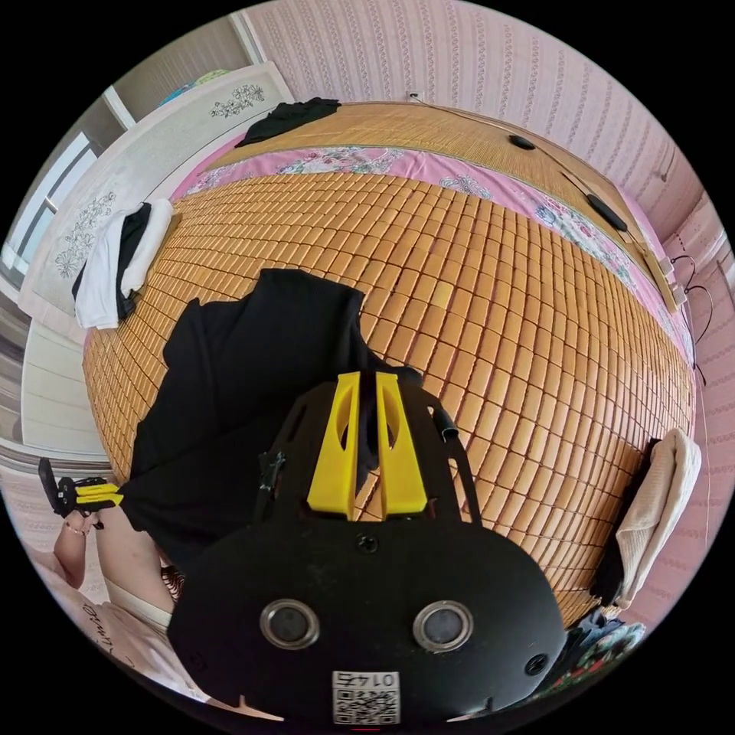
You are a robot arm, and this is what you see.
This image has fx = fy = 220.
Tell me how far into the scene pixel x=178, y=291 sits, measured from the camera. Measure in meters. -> 0.309 m
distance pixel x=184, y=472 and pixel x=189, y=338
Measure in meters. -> 0.188 m
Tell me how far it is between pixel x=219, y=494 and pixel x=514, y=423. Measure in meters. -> 0.351 m
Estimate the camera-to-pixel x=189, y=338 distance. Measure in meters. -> 0.246 m
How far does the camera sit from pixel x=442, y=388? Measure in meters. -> 0.212 m
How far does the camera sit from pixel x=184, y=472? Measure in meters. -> 0.215 m
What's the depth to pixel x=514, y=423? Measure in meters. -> 0.193 m
